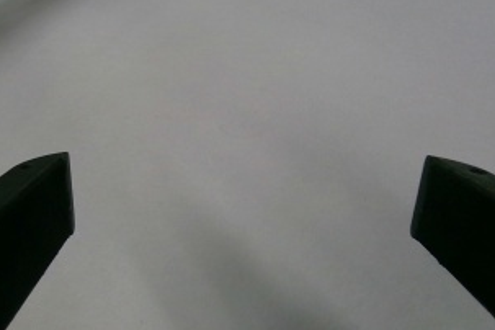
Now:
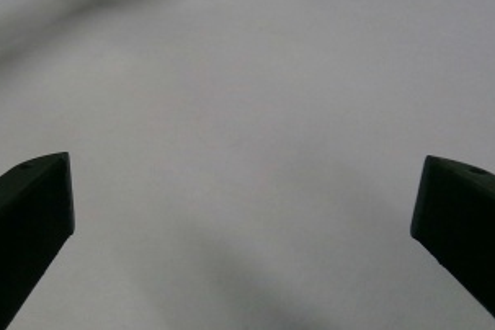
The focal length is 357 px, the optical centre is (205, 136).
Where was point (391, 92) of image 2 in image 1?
[424, 84]
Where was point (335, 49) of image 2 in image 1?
[364, 37]
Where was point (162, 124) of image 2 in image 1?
[179, 113]
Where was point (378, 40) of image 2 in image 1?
[410, 27]
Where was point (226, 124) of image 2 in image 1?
[246, 115]
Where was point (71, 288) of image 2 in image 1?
[84, 280]
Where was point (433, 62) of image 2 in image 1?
[472, 53]
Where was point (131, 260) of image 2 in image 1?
[146, 254]
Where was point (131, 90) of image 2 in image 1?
[147, 76]
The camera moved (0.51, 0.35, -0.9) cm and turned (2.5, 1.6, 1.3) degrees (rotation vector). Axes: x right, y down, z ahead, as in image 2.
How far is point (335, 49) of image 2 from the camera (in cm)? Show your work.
In image 1: (364, 37)
Lens distortion: small
Corrected for the turn = (364, 37) rotated by (-2.5, -1.6, -1.3) degrees = (348, 51)
Parallax in x = 348 - 335 = 13 px
Pixels from centre = 348 - 205 = 143 px
Depth = (focal length * move right - pixels from centre * move ahead) / parallax = (357 * 0.51 - 143 * (-0.9)) / 13 = (182.07 - (-128.7)) / 13 = 310.77 / 13 = 23.9 cm
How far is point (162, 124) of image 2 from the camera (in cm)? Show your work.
In image 1: (179, 113)
Lens distortion: small
Corrected for the turn = (179, 113) rotated by (-2.5, -1.6, -1.3) degrees = (169, 129)
Parallax in x = 169 - 162 = 7 px, too small to triangulate
Depth by eye ~ 23.7 cm
